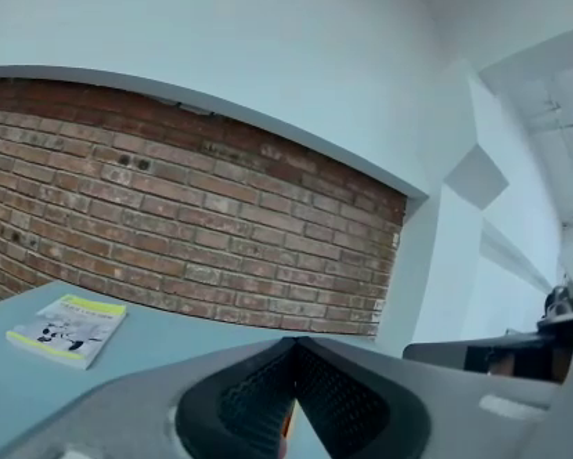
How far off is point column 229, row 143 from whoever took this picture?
68.0 centimetres, roughly.

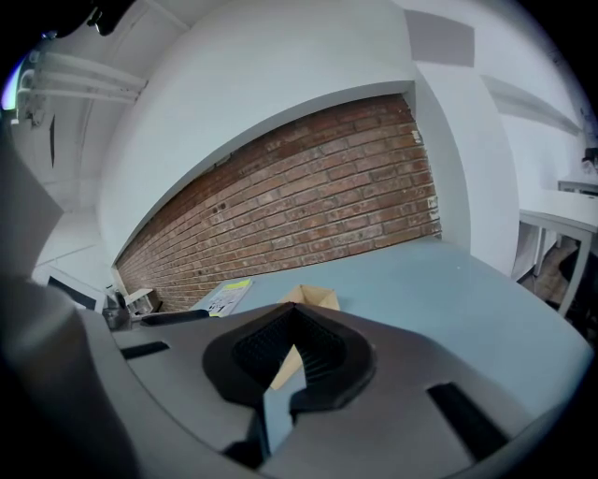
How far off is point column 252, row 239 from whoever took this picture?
74.9 centimetres, roughly.

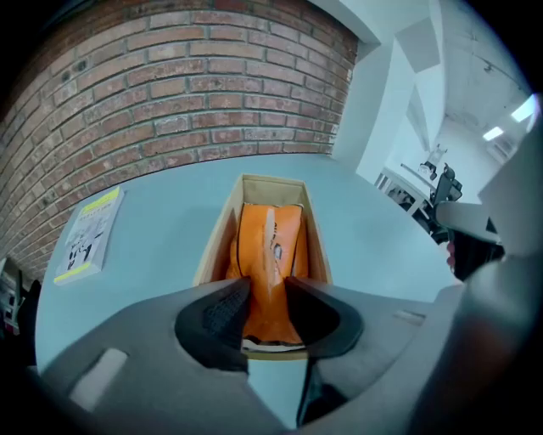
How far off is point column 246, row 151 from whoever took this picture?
48.1 centimetres, roughly.

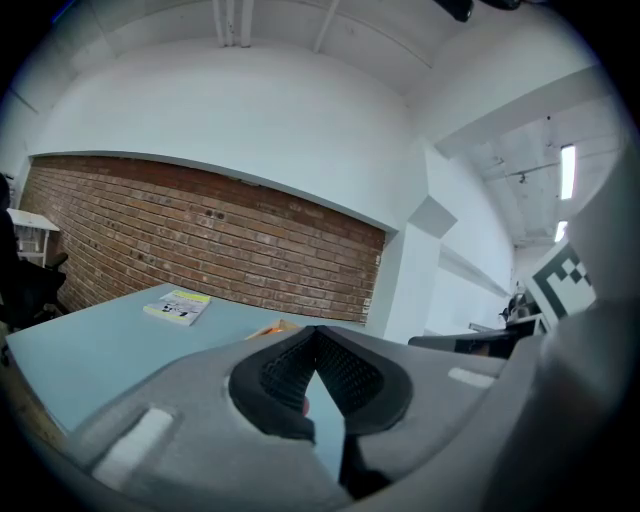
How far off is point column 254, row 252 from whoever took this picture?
79.5 centimetres, roughly.

